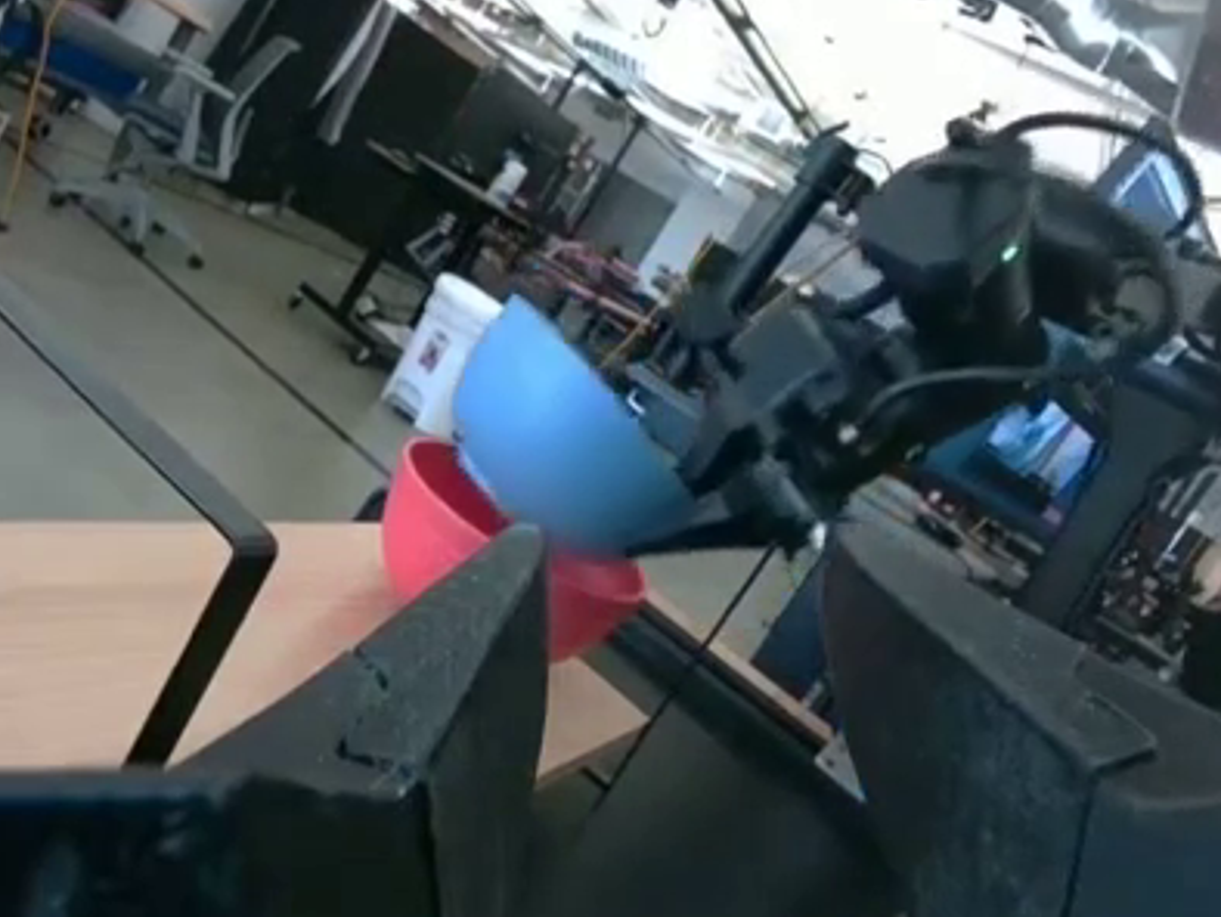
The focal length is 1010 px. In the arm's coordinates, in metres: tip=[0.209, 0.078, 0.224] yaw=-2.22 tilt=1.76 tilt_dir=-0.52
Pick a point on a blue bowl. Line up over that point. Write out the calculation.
Blue bowl: at (559, 453)
Spot straight below the gripper: below the image
Gap right in the image: about 0.003 m
Gap up in the image: about 0.326 m
Image right, in the arm's axes = (cos(yaw), sin(yaw)) = (cos(-2.22), sin(-2.22)) = (-0.605, -0.797)
Image up, in the arm's axes = (-sin(yaw), cos(yaw)) = (0.797, -0.605)
Move = gap right * image right + gap up * image up = 0.003 * (-0.605, -0.797) + 0.326 * (0.797, -0.605) = (0.258, -0.200) m
Target = tip + move = (0.209, 0.078) + (0.258, -0.200) = (0.467, -0.122) m
Distance to move = sqrt(0.258^2 + (-0.200)^2) = 0.326 m
Lined up to begin with (within 0.02 m)? 0.326 >= 0.02, so no
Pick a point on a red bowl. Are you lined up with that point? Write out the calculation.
Red bowl: at (441, 518)
Spot straight below the gripper: below the image
Gap right in the image: about -0.025 m
Gap up in the image: about 0.357 m
Image right, in the arm's axes = (cos(yaw), sin(yaw)) = (cos(-2.22), sin(-2.22)) = (-0.605, -0.797)
Image up, in the arm's axes = (-sin(yaw), cos(yaw)) = (0.797, -0.605)
Move = gap right * image right + gap up * image up = -0.025 * (-0.605, -0.797) + 0.357 * (0.797, -0.605) = (0.300, -0.196) m
Target = tip + move = (0.209, 0.078) + (0.300, -0.196) = (0.509, -0.118) m
Distance to move = sqrt(0.300^2 + (-0.196)^2) = 0.358 m
Lined up (within 0.02 m)? 0.358 >= 0.02, so no
